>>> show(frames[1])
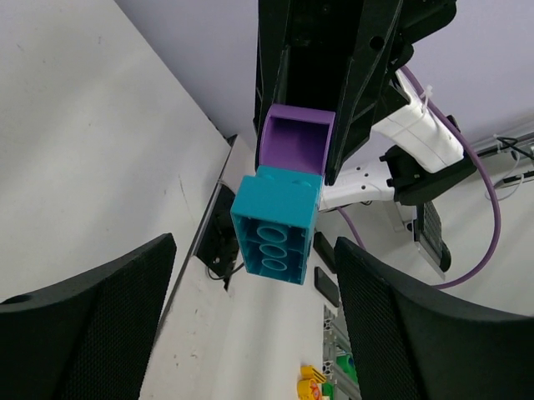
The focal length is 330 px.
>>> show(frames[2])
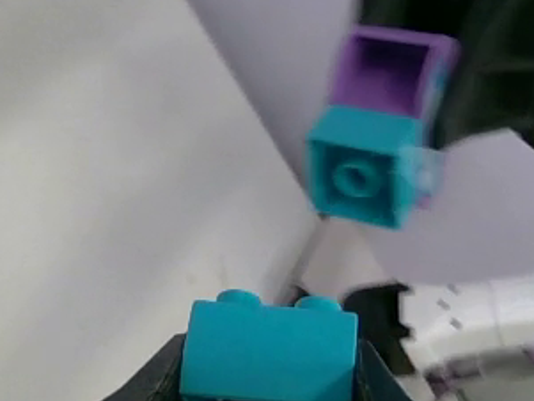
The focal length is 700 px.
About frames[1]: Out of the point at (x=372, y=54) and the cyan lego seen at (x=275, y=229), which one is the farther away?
The point at (x=372, y=54)
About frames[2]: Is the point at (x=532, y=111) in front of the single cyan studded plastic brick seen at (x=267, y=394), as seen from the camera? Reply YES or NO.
NO
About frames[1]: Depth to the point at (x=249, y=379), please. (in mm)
598 mm
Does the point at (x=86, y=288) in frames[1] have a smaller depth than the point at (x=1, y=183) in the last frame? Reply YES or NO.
YES
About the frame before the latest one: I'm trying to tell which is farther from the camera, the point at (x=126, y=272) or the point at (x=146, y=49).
The point at (x=146, y=49)
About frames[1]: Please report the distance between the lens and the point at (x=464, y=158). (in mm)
446 mm
